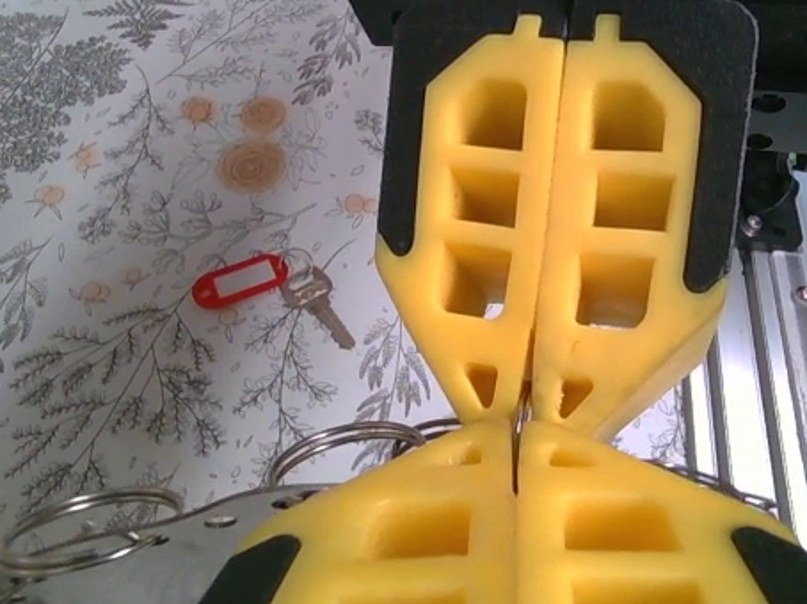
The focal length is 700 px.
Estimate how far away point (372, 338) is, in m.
0.357
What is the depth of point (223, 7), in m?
0.479
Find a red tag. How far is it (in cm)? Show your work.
Position in the image: (230, 285)
Opposite edges: (194, 298), (287, 263)
Size in pixels = √((287 - 194)² + (298 - 263)²) = 99 px
True size ≈ 4.9 cm
Depth = focal length · true size / size in pixels = 700 · 4.9 / 99 = 34.6 cm
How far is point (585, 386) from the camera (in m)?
0.095
